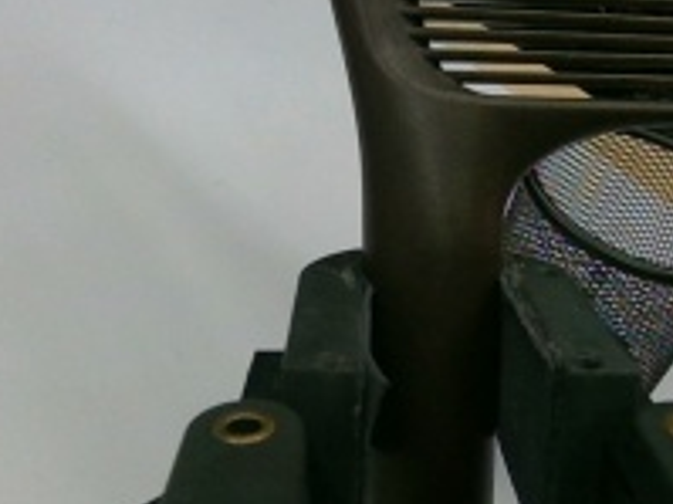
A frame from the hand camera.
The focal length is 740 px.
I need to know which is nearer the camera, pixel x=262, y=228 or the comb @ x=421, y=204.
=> That's the comb @ x=421, y=204.
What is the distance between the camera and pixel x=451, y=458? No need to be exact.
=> 8 centimetres.
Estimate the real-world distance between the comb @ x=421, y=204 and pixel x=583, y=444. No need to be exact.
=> Best guess: 3 centimetres.
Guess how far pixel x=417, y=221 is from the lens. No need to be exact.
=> 8 centimetres.
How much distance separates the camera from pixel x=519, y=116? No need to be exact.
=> Around 8 centimetres.
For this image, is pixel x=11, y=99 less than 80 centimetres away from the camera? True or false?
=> True
